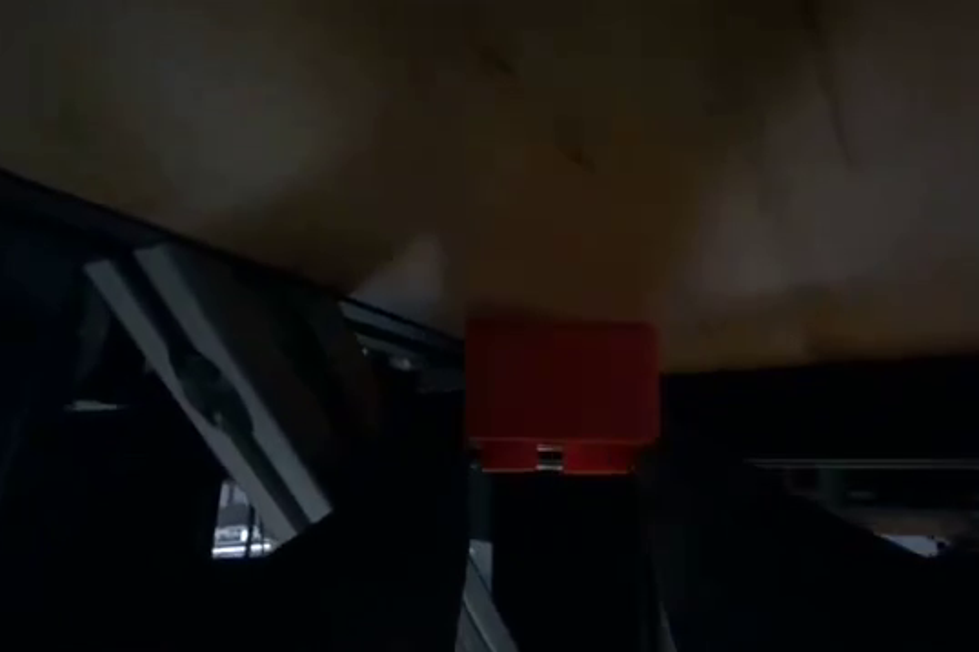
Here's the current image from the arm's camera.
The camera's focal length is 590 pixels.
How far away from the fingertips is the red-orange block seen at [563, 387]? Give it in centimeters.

around 1.8 centimeters

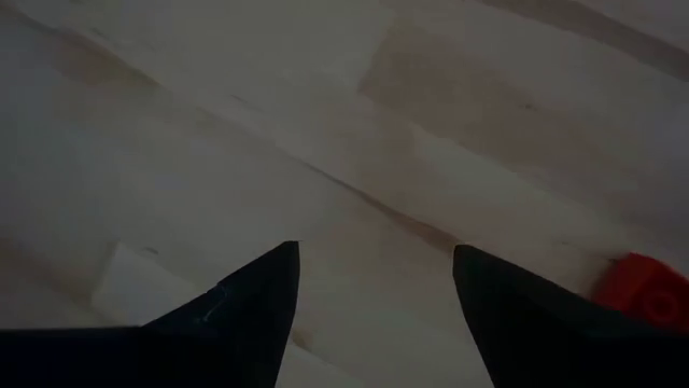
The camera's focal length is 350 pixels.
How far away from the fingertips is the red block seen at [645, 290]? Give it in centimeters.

around 13.9 centimeters

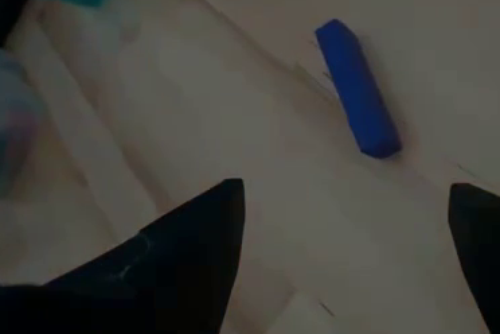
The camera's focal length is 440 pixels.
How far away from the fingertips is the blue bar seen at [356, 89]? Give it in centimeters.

around 11.9 centimeters

